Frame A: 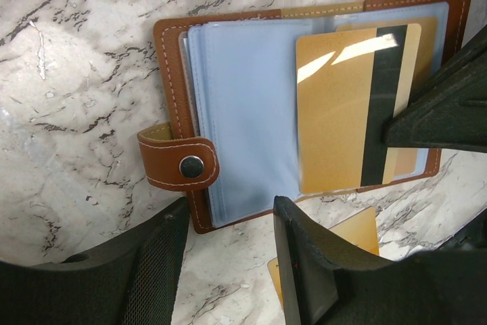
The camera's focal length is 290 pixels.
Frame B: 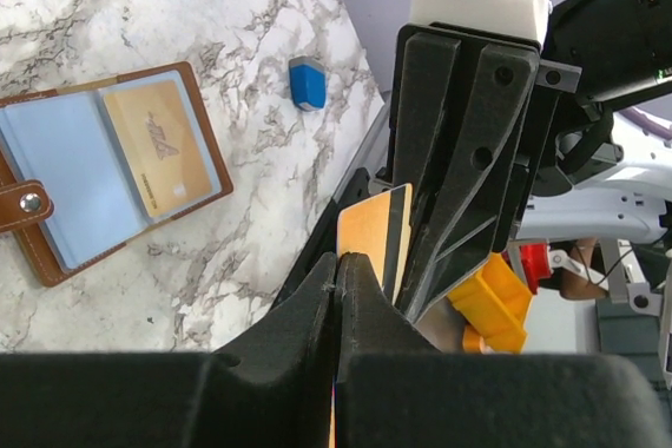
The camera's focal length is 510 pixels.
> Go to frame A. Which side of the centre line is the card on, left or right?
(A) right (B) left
(A)
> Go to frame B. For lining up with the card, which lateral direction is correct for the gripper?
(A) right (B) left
(B)
